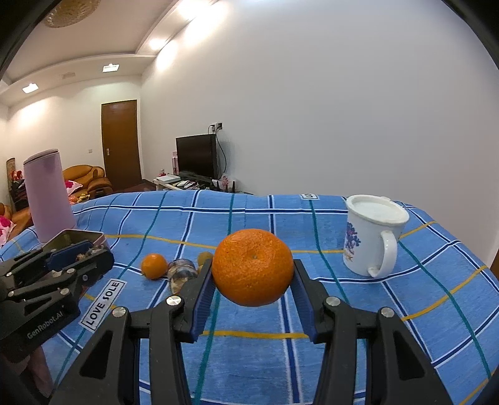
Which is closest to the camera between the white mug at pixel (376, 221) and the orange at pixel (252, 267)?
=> Pretty sure it's the orange.
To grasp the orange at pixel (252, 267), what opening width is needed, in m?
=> Maybe 0.044 m.
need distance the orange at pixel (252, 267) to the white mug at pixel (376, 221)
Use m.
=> Estimated: 0.181 m.
